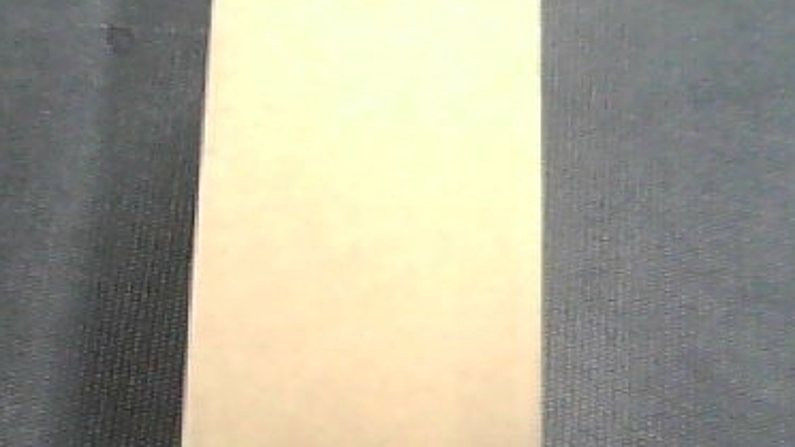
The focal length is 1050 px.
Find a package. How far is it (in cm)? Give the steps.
Position in the image: (370, 229)
Edges: (191, 314), (539, 314)
Size in the image = 539 − 191 = 348 px
Physical size ≈ 4.6 cm
Distance = focal length × physical size / size in the image = 1050 × 4.6 / 348 = 13.9 cm
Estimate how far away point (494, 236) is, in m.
0.137
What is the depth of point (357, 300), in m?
0.135
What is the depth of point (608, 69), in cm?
33.8
